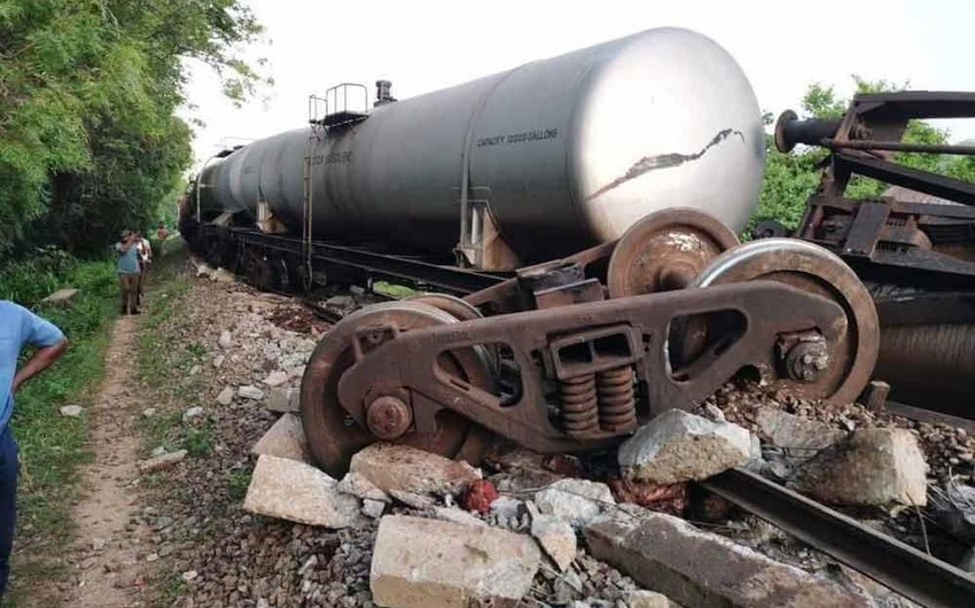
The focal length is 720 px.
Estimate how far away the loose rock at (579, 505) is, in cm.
319.7
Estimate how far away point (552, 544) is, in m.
2.854
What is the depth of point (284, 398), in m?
5.141
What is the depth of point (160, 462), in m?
5.309
